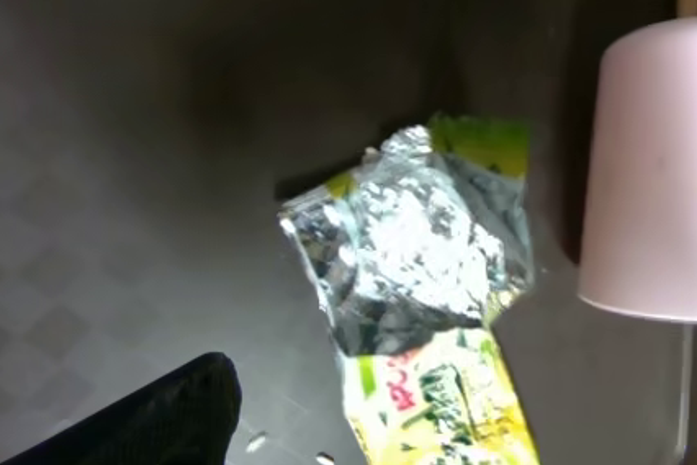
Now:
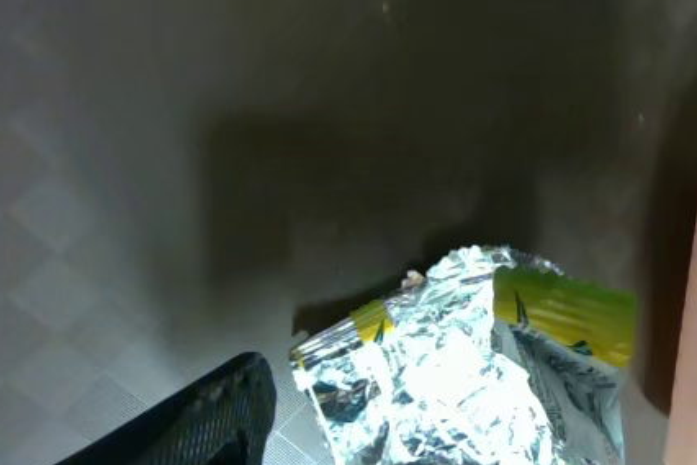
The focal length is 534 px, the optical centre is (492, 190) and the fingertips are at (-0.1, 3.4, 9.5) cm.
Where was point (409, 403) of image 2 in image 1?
[373, 247]
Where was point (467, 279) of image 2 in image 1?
[414, 154]
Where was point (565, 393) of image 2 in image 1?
[484, 205]
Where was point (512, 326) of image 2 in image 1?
[443, 155]
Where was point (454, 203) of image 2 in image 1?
[399, 95]
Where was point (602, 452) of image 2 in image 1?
[510, 248]
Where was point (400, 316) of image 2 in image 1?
[361, 179]
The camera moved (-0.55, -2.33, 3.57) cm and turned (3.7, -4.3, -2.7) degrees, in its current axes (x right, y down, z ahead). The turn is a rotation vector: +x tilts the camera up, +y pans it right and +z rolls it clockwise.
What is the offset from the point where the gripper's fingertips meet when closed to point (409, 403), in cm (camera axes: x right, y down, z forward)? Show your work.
In image 1: (373, 247)
Lens distortion: small
With the camera's turn undone = (373, 247) rotated by (-3.7, 4.3, 2.7) degrees = (410, 276)
Shift in y = 276 − 403 = -127 px
Pixels from centre = 276 − 190 = 86 px
Depth = (focal length × move down − pixels from centre × move ahead) / shift = (534 × (-2.33) − 86 × 3.57) / (-127) = (-1244.22 − 307.02) / (-127) = -1551.24 / (-127) = 12.2 cm
Right of the camera = (x − centre x) × depth / focal length = (409 − 492) × 12.2 / 534 = -1.9 cm
Down from the camera = (y − centre y) × depth / focal length = (403 − 190) × 12.2 / 534 = 4.9 cm
Offset = (right, down, depth) − fingertips = (-1.9, 4.9, 12.2) − (-0.1, 3.4, 9.5) = (-1.8, 1.5, 2.7) cm
Is that point where the fingertips would close? no
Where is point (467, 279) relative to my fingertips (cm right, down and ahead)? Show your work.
In image 1: (414, 154)
Lens distortion: small
With the camera's turn undone = (414, 154) rotated by (-3.7, 4.3, 2.7) degrees = (456, 186)
Shift in y = 186 − 279 = -93 px
Pixels from centre = 186 − 190 = -4 px
Depth = (focal length × move down − pixels from centre × move ahead) / shift = (534 × (-2.33) − (-4) × 3.57) / (-93) = (-1244.22 − (-14.28)) / (-93) = -1229.94 / (-93) = 13.2 cm
Right of the camera = (x − centre x) × depth / focal length = (467 − 492) × 13.2 / 534 = -0.6 cm
Down from the camera = (y − centre y) × depth / focal length = (279 − 190) × 13.2 / 534 = 2.2 cm
Offset = (right, down, depth) − fingertips = (-0.6, 2.2, 13.2) − (-0.1, 3.4, 9.5) = (-0.5, -1.2, 3.7) cm
Is that point where the fingertips would close? no
